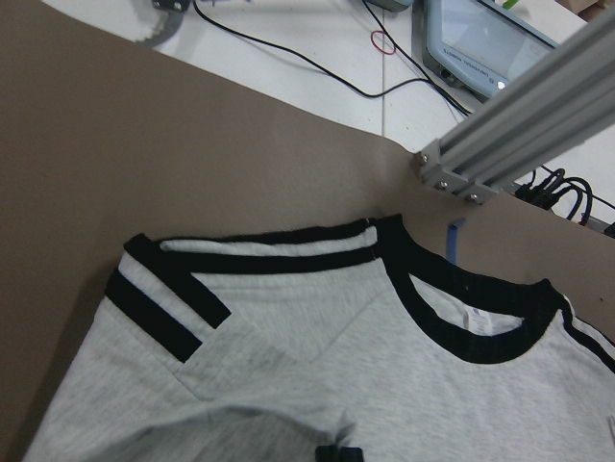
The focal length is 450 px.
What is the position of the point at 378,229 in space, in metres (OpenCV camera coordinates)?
(0.050, -0.003, 0.316)

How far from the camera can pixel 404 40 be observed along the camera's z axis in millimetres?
635

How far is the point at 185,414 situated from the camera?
20.8cm

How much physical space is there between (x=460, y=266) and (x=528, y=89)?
0.450 ft

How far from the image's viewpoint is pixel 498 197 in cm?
40.7

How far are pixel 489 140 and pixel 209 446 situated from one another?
26.1cm

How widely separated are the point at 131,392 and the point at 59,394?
0.096 feet

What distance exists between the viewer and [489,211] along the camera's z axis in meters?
0.39

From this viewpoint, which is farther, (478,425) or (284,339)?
(478,425)

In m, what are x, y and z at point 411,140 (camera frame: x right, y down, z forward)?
(0.129, -0.116, 0.555)

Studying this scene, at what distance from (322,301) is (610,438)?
270mm

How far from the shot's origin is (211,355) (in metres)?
0.22

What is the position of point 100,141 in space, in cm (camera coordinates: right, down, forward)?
(-11.9, -5.3, 25.6)

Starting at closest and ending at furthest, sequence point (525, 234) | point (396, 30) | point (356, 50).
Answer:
point (525, 234), point (356, 50), point (396, 30)

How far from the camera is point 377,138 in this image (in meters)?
0.36

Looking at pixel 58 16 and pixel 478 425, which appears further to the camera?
pixel 478 425

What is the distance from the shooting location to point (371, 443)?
25.9 cm

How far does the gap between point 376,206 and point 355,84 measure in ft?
0.88

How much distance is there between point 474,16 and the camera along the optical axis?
27.79 inches

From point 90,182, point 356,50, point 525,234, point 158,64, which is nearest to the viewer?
point 90,182

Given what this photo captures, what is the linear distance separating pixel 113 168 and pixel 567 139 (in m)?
0.29

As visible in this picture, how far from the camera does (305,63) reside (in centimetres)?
52.2

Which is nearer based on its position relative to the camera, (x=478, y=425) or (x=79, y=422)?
(x=79, y=422)
